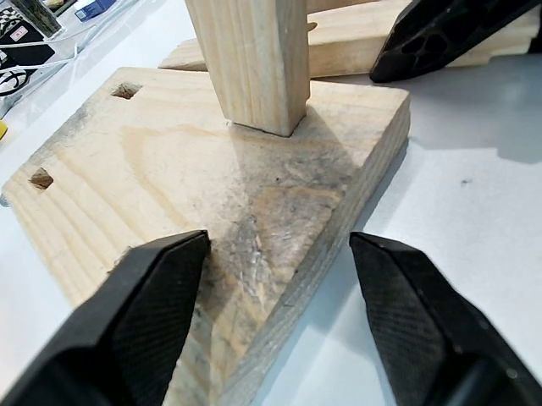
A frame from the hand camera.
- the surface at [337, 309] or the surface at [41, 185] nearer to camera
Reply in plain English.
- It's the surface at [337, 309].
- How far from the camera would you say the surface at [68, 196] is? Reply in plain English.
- Around 14.6 centimetres.
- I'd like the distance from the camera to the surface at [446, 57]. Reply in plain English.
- Depth: 13.1 centimetres.
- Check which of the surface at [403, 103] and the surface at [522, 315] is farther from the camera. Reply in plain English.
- The more distant is the surface at [403, 103].
